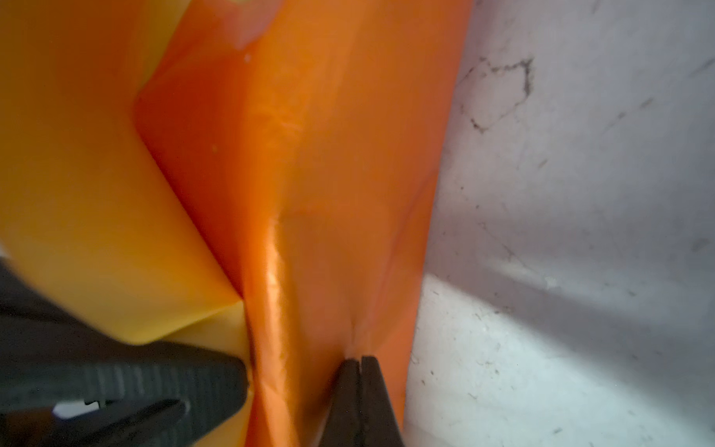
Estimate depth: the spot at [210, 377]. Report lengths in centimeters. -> 7.1 centimeters
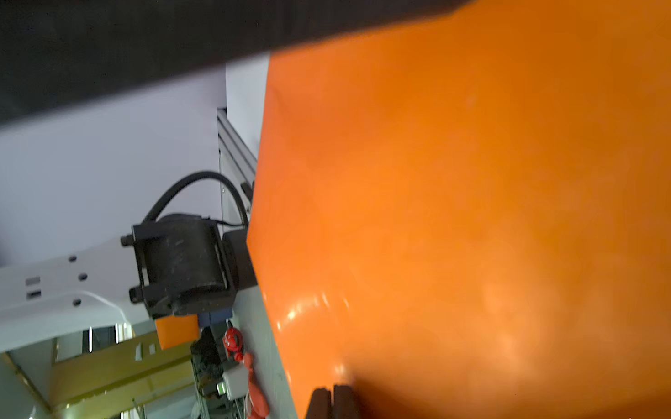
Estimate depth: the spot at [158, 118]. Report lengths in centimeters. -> 50.7 centimeters
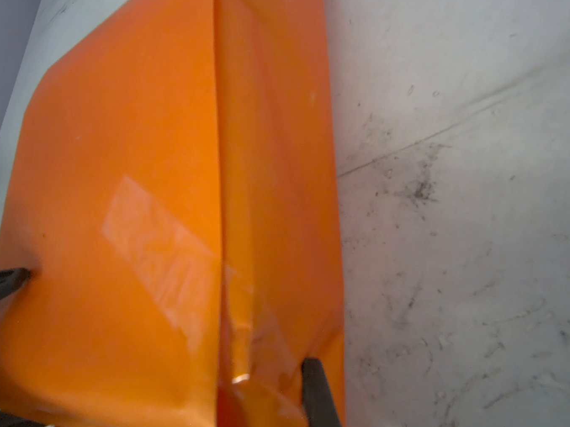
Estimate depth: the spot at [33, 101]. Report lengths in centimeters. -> 14.8 centimeters
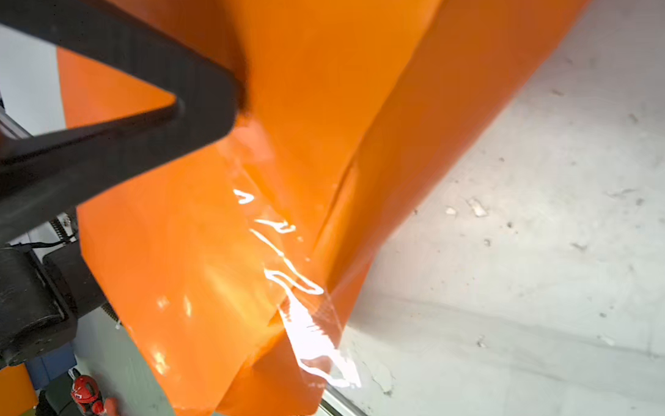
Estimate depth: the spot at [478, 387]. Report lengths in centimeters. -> 19.4 centimeters
